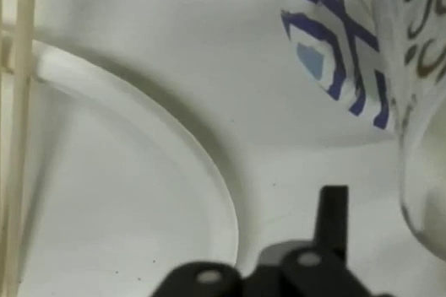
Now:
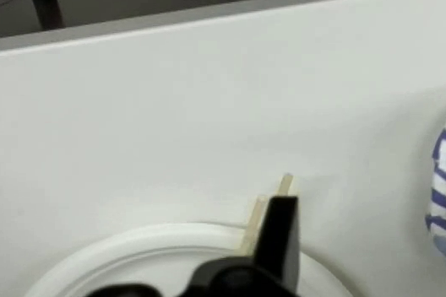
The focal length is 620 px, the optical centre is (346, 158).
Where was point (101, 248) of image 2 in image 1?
out of view
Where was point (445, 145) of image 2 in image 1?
out of view
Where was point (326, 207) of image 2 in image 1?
out of view
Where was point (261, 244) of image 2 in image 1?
on the gripper
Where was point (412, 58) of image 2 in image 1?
out of view
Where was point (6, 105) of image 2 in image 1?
out of view
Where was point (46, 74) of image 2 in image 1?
out of view
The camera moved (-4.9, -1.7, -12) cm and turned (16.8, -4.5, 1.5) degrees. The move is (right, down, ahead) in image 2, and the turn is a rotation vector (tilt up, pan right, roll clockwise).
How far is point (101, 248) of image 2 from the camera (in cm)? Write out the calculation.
Match in image 1: out of view, so can't triangulate
Estimated depth ≈ 34.3 cm
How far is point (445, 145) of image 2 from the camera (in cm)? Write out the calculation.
Match in image 1: out of view, so can't triangulate
Estimated depth ≈ 31.7 cm
